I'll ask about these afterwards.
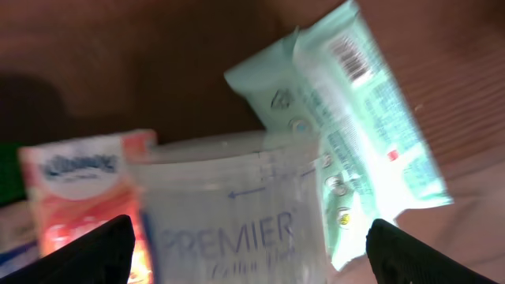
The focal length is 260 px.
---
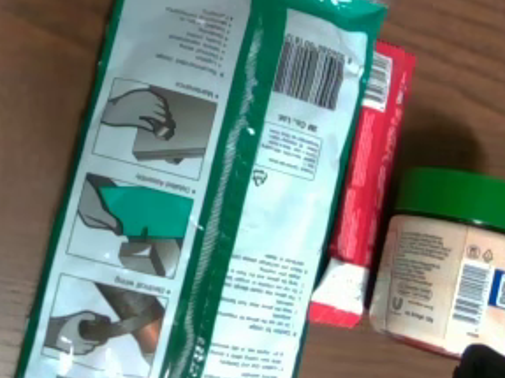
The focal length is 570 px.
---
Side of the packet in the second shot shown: left.
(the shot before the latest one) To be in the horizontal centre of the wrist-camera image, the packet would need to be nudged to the right.
